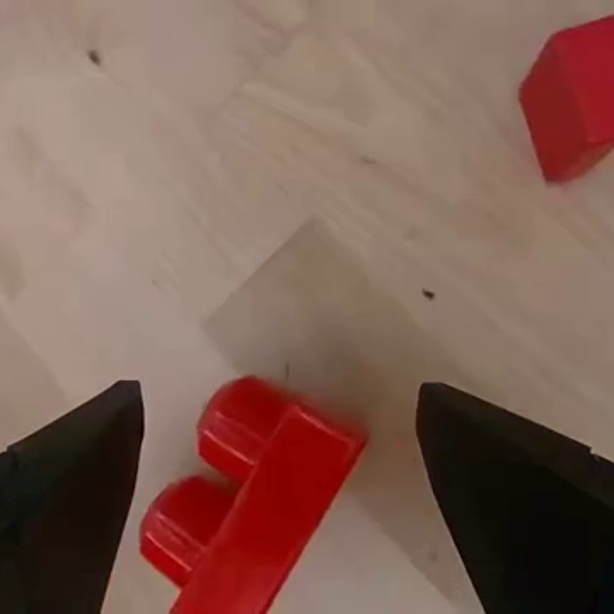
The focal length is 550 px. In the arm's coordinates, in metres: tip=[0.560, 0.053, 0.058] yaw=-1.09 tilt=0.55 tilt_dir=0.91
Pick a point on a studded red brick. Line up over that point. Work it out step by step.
Studded red brick: pixel (251, 495)
Spot straight below the gripper: (305, 406)
Error right in the picture ≈ -0.013 m
Error up in the picture ≈ -0.021 m
Picture right, in the arm's axes = (cos(yaw), sin(yaw)) = (cos(-1.09), sin(-1.09)) = (0.462, -0.887)
Picture up, in the arm's axes = (-sin(yaw), cos(yaw)) = (0.887, 0.462)
Move = error right × picture right + error up × picture up = -0.013 × (0.462, -0.887) + (-0.021) × (0.887, 0.462) = (-0.025, 0.002) m
Target = tip + move = (0.560, 0.053) + (-0.025, 0.002) = (0.535, 0.055) m
Distance to move = √((-0.025)² + 0.002²) = 0.025 m
Lined up already (within 0.02 m)? 0.025 ≥ 0.02, so no
